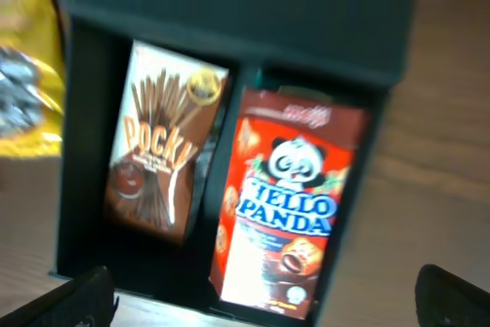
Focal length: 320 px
Horizontally, the red packet located at 298,135 is offset from the gripper to the right.
To reach the yellow packet located at 7,89, the hand has to go left.
Moving straight along its axis, the tool tip reaches the level of the yellow packet located at 7,89 after 19 cm.
In the pointing direction, the distance still to close between the jaws and the red packet located at 298,135 is 10 cm.
